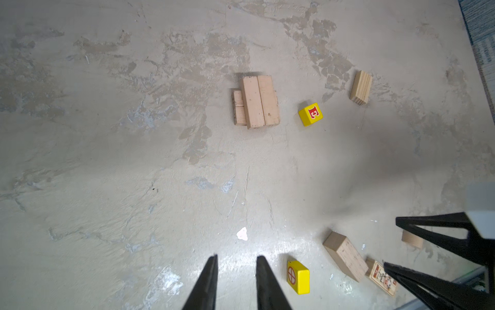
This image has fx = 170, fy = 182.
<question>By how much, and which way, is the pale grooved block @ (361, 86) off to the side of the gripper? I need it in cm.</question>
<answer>right by 25 cm</answer>
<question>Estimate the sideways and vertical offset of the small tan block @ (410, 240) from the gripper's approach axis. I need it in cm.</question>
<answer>right by 33 cm and down by 20 cm</answer>
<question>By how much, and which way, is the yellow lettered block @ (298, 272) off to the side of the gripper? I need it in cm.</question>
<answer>right by 9 cm</answer>
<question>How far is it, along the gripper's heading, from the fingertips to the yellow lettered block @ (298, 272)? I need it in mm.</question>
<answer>~82 mm</answer>
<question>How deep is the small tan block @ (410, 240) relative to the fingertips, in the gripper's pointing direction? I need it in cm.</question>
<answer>~15 cm</answer>
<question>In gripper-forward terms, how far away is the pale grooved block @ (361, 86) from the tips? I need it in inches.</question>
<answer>~12 in</answer>
